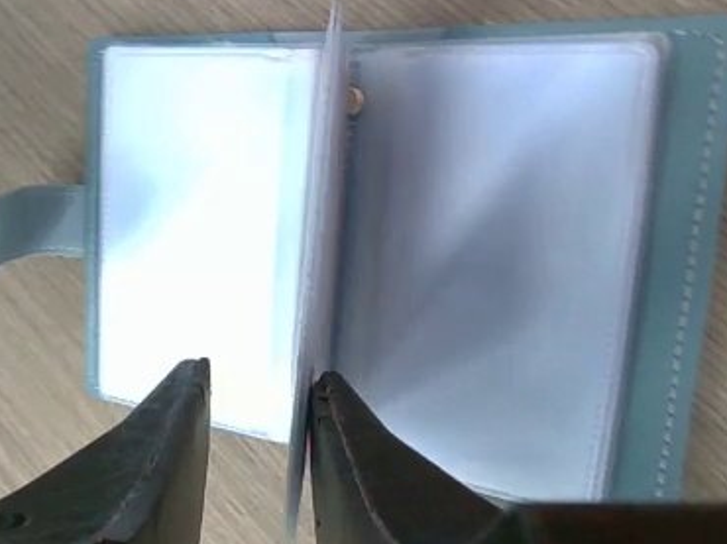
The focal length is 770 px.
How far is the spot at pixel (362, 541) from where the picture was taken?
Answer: Approx. 0.070 meters
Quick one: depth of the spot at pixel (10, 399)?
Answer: Approx. 0.239 meters
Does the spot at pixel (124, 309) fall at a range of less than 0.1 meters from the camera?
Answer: No
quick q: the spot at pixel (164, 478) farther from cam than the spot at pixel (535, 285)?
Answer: No
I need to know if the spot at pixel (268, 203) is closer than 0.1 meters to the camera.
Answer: No
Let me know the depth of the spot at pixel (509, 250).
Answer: Approx. 0.171 meters
